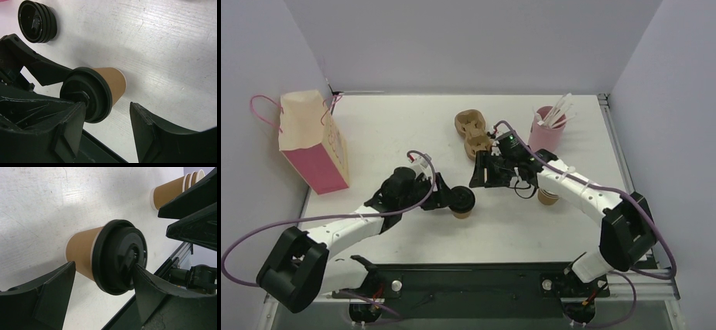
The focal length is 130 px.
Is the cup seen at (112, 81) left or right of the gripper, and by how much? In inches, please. right by 0.4 in
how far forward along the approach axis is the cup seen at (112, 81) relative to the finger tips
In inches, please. 1.9 in
